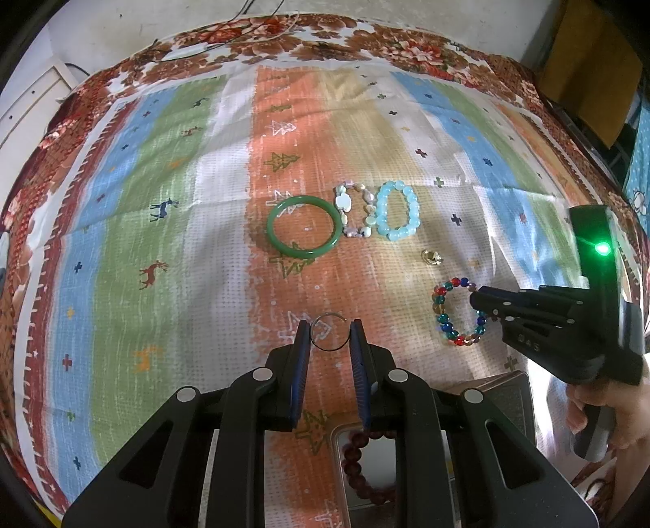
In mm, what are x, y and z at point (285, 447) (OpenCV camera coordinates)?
(-33, 134, 150)

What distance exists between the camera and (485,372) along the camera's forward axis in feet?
0.620

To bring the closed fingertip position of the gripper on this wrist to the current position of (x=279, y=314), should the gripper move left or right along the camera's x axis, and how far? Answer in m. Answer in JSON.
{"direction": "left", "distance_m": 0.041}

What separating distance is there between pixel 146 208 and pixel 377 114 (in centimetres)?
36.1

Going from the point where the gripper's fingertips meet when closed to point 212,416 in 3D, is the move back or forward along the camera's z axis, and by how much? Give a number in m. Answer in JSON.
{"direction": "back", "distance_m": 0.069}

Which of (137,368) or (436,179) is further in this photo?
(436,179)

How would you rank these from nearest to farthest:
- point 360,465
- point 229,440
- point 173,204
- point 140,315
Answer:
point 229,440 → point 360,465 → point 140,315 → point 173,204

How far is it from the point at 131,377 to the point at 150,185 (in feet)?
0.743

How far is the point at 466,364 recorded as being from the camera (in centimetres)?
19.3

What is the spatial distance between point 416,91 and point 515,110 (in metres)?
0.483

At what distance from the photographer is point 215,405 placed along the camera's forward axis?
66 mm

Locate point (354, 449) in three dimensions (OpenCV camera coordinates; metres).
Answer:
(0.019, 0.138, 0.154)

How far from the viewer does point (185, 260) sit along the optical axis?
0.681 ft

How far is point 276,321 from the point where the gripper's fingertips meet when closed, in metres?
0.078

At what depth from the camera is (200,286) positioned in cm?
19.9

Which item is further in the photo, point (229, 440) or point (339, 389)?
point (339, 389)

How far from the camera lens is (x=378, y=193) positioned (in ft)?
0.872

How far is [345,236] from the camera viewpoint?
240mm

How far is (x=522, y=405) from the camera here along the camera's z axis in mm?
120

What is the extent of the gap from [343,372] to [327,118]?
0.339 meters

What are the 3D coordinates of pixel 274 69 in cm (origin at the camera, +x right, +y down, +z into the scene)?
(-11.8, -42.5, 40.0)

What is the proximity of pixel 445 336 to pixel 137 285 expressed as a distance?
0.295 m

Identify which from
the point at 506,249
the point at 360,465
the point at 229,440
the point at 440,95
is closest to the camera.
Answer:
the point at 229,440

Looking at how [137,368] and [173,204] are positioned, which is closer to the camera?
[137,368]

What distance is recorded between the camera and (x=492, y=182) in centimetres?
30.7

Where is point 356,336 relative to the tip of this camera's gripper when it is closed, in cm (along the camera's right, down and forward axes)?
(1.3, -0.4, -2.2)

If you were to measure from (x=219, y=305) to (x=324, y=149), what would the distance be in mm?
224
